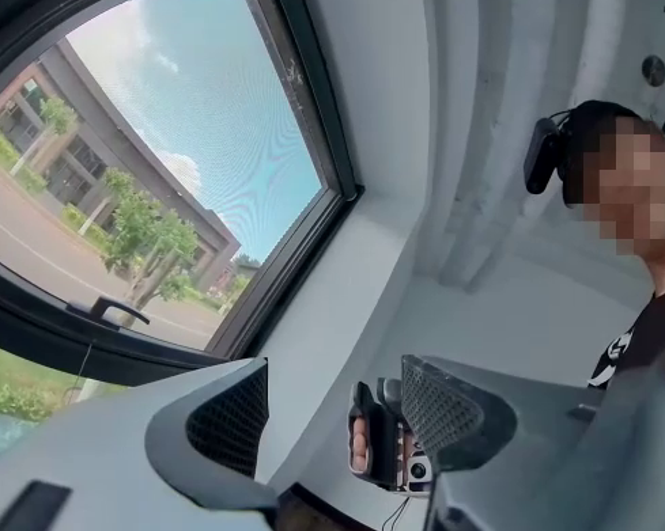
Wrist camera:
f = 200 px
Identify whichever of the point at (446, 234) and the point at (278, 264) lies farther from the camera. Answer in a sentence. Between the point at (446, 234) and the point at (278, 264), the greater distance from the camera belongs to the point at (446, 234).
Say which is more distant from the camera: the point at (458, 329) or the point at (342, 348). Answer in a sentence. In this photo, of the point at (458, 329) and the point at (342, 348), the more distant one is the point at (458, 329).
So how far away from us is the point at (450, 219) in this picture? Answer in a sentence. From where the picture was taken, the point at (450, 219) is about 91.4 cm away.
What's the camera depth reading for the point at (471, 288)? Answer in a sentence. The z-distance from the camera to the point at (471, 288) is 129.7 cm.
How far is the point at (458, 184) located from the point at (471, 288)? Answer in a sentence. The 3D distance between the point at (458, 184) and the point at (471, 288) comes to 88.6 cm.
How far is the point at (458, 184) from where the picture was taken? Answer in a sentence. From where the picture was taken, the point at (458, 184) is about 73.0 cm away.
need distance the point at (278, 264) to the point at (458, 329)
Answer in a sentence. The distance separating the point at (278, 264) and the point at (458, 329) is roughly 130.3 cm.
Give me the direct distance from the point at (450, 219) to the point at (342, 348). Answer in a sentence. A straight line from the point at (450, 219) to the point at (342, 348) would be 81.4 cm long.
